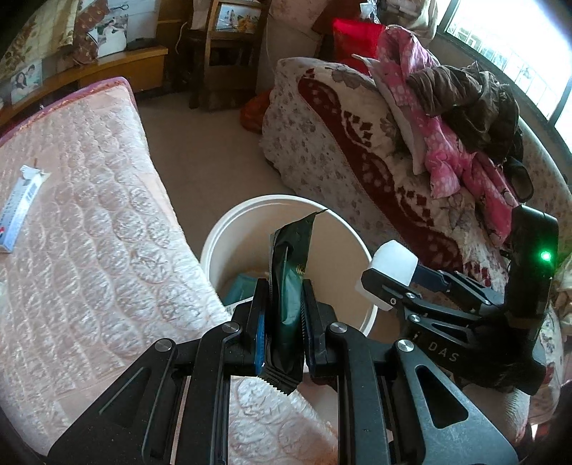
Prompt: How far away does point (228, 123) sit from the point where this was shot (millimetres)? Answer in JSON.
Response: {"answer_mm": 1096}

Prompt: Point (403, 269) is less than 70 mm from camera, true? Answer in JSON.
Response: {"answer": false}

Prompt: Checking: how far is point (298, 195) from my camera right now (millimetres)? Answer in JSON.
Response: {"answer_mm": 854}

Prompt: point (287, 283) further than 200 mm from cam
Answer in JSON.
Response: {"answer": false}

Prompt: What's the distance from my viewpoint to point (291, 288) (millimetres)? Answer in JSON.
Response: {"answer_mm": 101}

Prompt: At what distance from the camera does point (251, 105) appear (millimetres)? Answer in JSON.
Response: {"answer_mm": 1043}

Prompt: How far away does point (430, 239) sit from the point where this was shot (millimetres)? Answer in JSON.
Response: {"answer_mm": 435}

